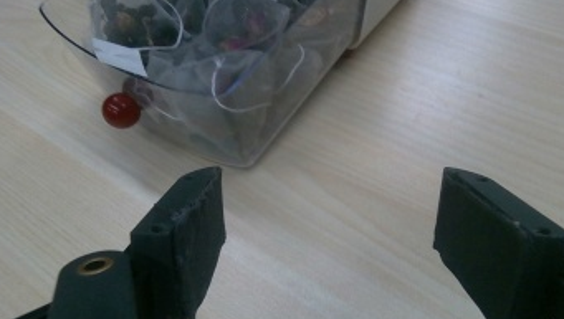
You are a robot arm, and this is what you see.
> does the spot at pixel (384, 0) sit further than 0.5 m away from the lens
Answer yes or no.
no
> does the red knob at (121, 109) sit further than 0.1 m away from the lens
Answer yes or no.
yes
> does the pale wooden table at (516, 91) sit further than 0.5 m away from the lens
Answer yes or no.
no
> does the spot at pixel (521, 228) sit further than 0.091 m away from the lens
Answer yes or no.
no
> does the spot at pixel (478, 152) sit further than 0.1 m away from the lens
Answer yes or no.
yes
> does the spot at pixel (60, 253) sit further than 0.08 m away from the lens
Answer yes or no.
yes
